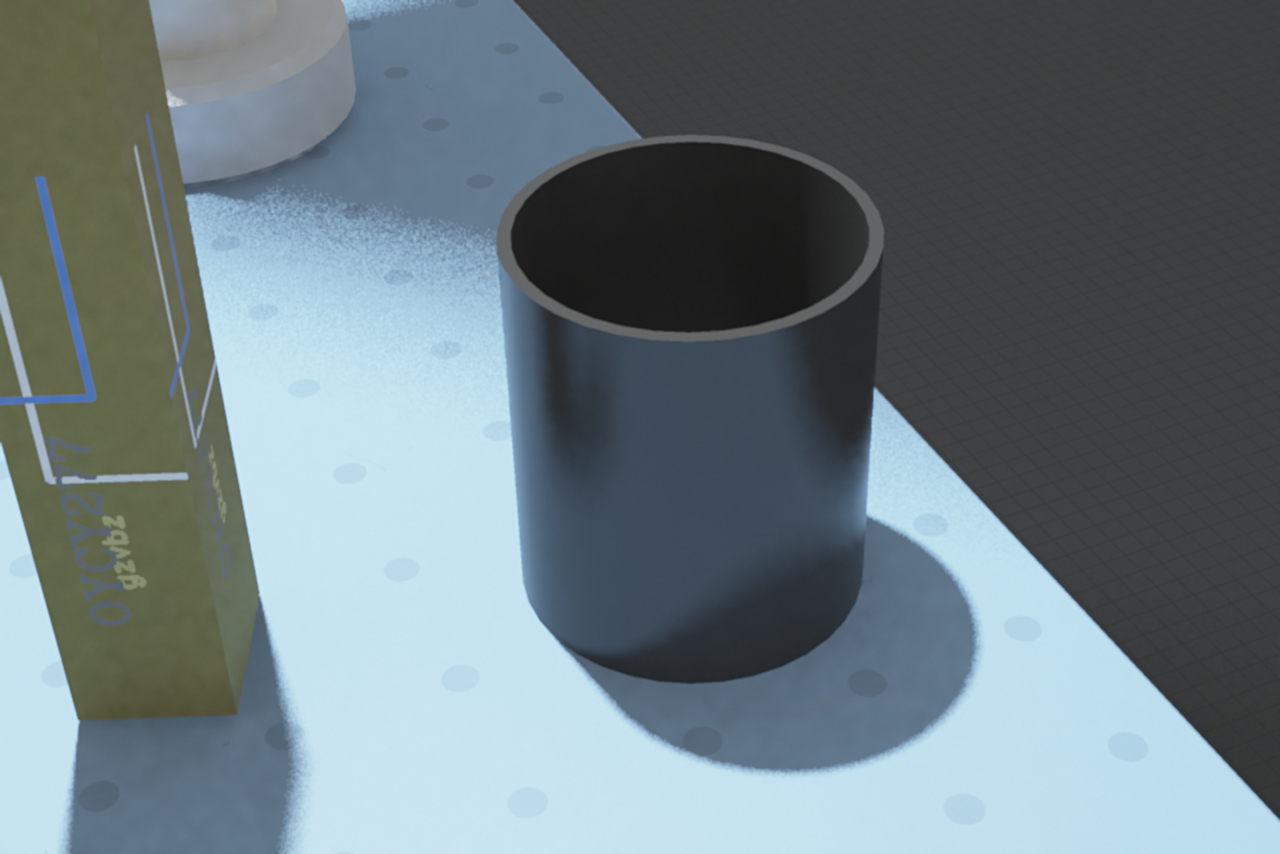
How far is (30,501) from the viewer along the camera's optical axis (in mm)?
402

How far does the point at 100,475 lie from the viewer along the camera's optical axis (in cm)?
39.8

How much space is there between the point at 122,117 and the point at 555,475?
0.401ft

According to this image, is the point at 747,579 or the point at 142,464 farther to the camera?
the point at 747,579

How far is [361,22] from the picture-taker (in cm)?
71.7

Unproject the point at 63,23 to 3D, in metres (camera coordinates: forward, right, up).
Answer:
(0.338, -0.099, 0.069)

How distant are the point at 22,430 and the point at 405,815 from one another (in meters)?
0.112

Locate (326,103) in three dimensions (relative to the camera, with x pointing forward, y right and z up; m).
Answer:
(0.637, -0.101, 0.104)

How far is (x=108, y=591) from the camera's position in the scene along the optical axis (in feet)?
1.368

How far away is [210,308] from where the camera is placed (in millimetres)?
571

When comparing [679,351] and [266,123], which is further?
[266,123]

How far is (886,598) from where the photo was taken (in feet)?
1.533

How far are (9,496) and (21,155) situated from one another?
0.173 meters

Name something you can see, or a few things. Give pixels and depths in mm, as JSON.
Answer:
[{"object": "mug", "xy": [697, 437], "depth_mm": 403}]

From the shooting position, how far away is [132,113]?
36.3cm

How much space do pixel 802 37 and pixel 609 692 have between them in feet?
6.908

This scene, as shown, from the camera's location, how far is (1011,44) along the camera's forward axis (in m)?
2.440

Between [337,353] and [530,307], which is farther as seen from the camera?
[337,353]
